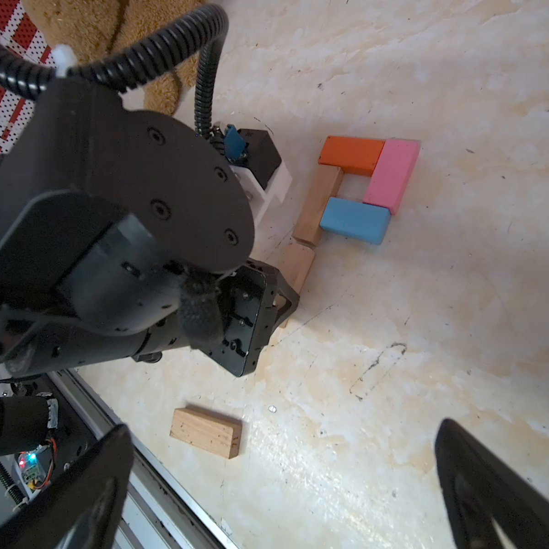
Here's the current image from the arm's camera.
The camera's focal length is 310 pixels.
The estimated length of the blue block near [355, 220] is two inches.
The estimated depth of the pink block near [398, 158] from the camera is eleven inches.
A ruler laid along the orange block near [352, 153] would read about two inches.
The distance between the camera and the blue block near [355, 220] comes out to eleven inches.
